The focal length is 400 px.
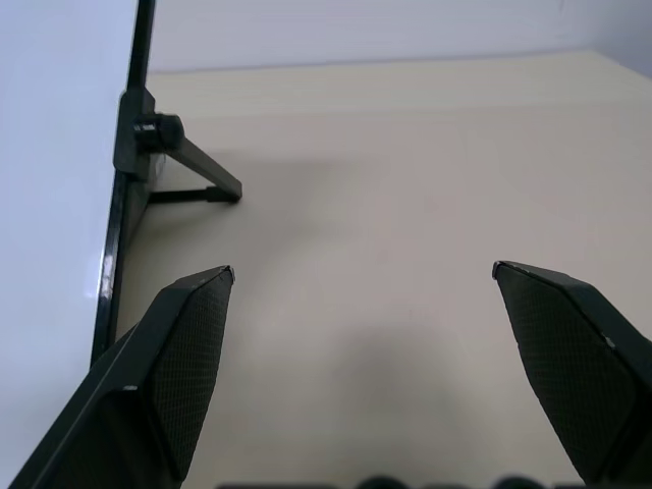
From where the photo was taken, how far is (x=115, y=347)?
0.215 ft

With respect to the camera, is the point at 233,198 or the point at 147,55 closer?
the point at 147,55

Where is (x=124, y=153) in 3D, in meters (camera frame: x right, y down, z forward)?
(-0.070, -0.033, 0.143)

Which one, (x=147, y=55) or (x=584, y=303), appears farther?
(x=147, y=55)

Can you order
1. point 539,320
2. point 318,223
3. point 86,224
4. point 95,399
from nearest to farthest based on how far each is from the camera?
point 95,399, point 539,320, point 86,224, point 318,223

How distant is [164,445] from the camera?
0.064 meters

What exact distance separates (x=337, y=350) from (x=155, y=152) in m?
0.105

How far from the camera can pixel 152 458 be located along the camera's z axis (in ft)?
0.209

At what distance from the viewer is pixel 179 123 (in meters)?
0.154

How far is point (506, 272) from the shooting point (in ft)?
0.323

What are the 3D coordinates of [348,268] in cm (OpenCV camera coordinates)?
(1.5, 1.2, 20.8)

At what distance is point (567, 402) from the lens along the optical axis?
2.88 inches

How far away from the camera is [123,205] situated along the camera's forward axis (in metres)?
0.144

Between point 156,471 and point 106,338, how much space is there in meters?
0.074

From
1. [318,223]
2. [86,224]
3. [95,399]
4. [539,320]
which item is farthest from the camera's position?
[318,223]

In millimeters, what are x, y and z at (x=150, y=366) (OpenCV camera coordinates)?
(-26, 19, 61)

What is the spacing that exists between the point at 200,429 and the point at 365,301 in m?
0.119

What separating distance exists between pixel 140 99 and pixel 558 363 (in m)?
0.154

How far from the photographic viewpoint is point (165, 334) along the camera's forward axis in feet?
0.217

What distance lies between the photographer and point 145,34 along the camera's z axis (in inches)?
6.03
